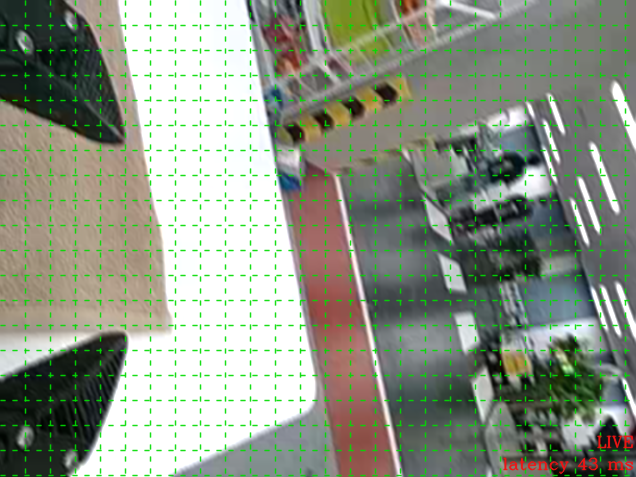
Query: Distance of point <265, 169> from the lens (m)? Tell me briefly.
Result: Somewhere near 0.59 m.
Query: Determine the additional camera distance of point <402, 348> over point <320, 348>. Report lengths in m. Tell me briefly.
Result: Roughly 1.35 m.
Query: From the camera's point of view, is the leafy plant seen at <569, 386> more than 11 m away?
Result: No
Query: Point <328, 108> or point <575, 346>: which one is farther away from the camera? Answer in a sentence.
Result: Point <575, 346> is deeper.
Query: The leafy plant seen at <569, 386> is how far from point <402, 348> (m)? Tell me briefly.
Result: Roughly 5.72 m in a straight line.
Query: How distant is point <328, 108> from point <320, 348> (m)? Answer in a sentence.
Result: They're about 1.34 m apart.
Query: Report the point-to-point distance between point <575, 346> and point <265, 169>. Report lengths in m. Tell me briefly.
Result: Roughly 10.59 m.
